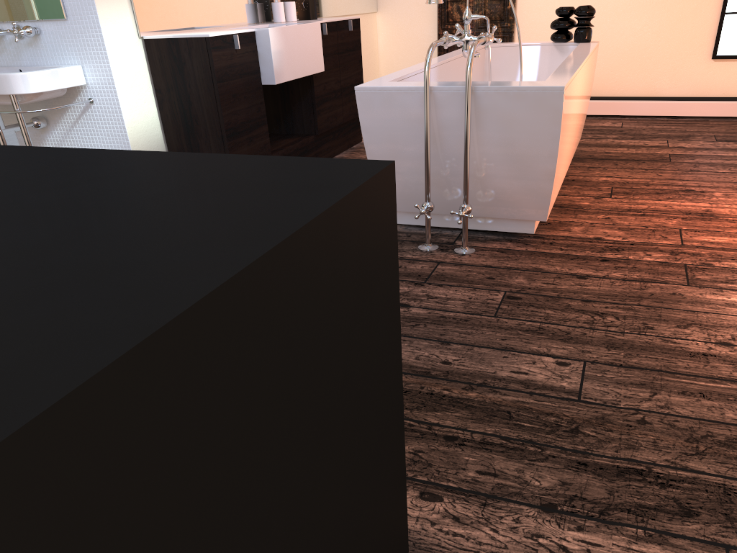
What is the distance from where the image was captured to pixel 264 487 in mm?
624

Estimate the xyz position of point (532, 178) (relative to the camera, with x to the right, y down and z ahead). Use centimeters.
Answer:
(65, -49, 254)

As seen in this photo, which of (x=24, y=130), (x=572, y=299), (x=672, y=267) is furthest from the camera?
(x=24, y=130)

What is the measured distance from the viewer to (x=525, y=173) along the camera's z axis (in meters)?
2.53

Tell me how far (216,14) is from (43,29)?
0.96 meters

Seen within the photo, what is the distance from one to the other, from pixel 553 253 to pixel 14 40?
2.66 m

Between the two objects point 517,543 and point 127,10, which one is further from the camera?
point 127,10

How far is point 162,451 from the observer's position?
0.46 m

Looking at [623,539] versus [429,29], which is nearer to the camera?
[623,539]

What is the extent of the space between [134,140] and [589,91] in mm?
2627

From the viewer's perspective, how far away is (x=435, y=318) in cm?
212

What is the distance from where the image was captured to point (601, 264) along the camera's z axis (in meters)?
2.47

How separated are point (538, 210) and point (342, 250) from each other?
209 cm

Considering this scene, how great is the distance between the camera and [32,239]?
2.04 feet

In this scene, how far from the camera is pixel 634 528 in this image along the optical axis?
1.28 m

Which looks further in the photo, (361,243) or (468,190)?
(468,190)

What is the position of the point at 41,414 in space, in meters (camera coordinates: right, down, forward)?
(-0.18, 0.06, 0.35)

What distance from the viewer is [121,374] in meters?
0.41

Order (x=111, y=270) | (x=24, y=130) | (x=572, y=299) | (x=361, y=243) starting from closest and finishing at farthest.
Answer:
1. (x=111, y=270)
2. (x=361, y=243)
3. (x=572, y=299)
4. (x=24, y=130)

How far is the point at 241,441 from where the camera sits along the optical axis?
22.3 inches

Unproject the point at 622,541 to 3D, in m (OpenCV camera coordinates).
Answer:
(0.50, 0.47, 1.26)

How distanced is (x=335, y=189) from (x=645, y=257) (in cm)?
211

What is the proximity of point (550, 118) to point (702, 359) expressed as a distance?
3.38 feet
